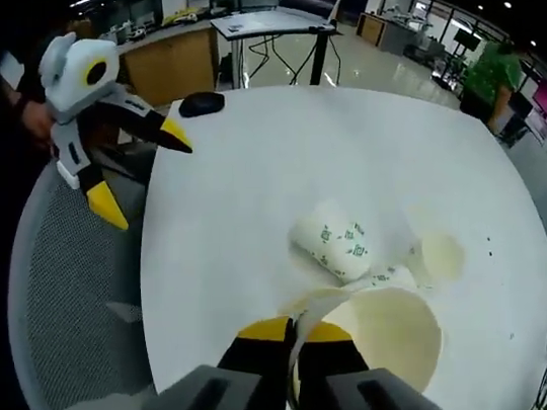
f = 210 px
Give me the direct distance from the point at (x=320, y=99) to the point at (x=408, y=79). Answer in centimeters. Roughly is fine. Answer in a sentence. As the crow flies, the point at (x=320, y=99) to the point at (x=408, y=79) is 306 cm.
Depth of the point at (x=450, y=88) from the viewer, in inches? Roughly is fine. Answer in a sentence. In camera coordinates, the point at (x=450, y=88) has a depth of 94 in.
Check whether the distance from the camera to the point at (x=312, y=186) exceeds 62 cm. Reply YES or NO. NO
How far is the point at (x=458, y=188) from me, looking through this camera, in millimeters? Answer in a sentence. Relative to the camera, the point at (x=458, y=188) sits at a depth of 320 mm.
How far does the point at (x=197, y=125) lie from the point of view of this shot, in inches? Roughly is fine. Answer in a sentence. The point at (x=197, y=125) is at a depth of 15 in.
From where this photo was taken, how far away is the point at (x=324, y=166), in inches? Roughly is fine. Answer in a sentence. From the lens, the point at (x=324, y=166) is about 13 in away.
